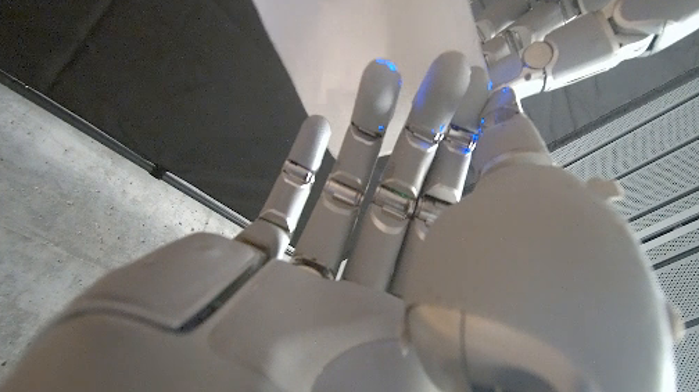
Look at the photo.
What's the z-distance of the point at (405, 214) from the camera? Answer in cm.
Approximately 11 centimetres.
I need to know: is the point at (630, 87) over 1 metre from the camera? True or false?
False.
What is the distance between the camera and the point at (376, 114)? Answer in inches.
Approximately 4 inches.
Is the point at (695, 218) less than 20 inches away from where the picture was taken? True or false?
False.
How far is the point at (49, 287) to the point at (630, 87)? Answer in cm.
Approximately 120 centimetres.
